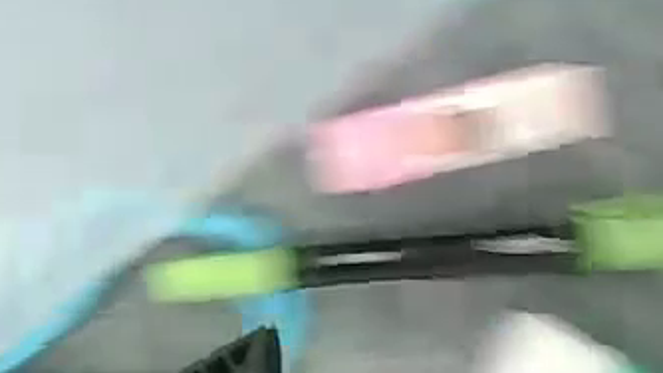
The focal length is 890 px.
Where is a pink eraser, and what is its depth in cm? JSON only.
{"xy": [542, 108], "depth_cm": 19.7}
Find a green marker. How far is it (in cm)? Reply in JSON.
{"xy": [636, 233], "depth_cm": 20.7}
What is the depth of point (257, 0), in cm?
20.0
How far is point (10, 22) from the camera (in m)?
0.197
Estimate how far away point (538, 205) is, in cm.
21.4
